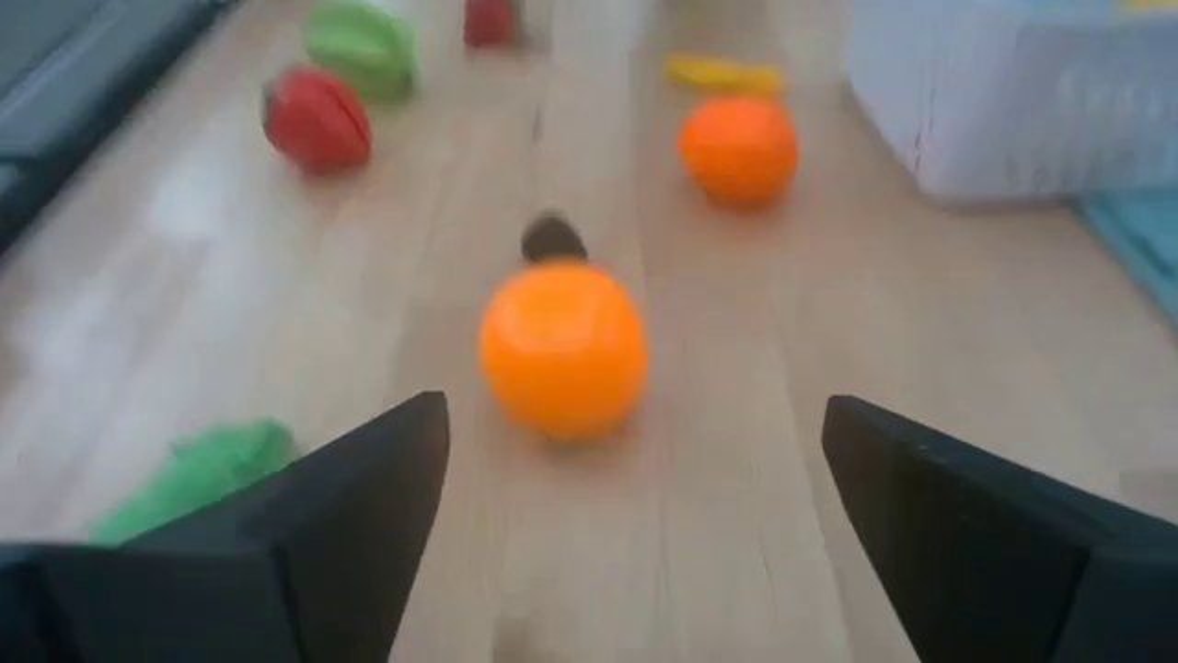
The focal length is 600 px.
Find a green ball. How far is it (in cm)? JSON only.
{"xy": [358, 37], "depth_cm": 31.8}
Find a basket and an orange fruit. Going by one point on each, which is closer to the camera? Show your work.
Basket: at (1016, 93), depth ≈ 21.8 cm
Orange fruit: at (562, 339), depth ≈ 16.8 cm
Compare the depths: 16.8 < 21.8
Closer: orange fruit
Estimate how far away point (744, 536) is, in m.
0.176
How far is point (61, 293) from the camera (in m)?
0.248
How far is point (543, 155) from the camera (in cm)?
30.0
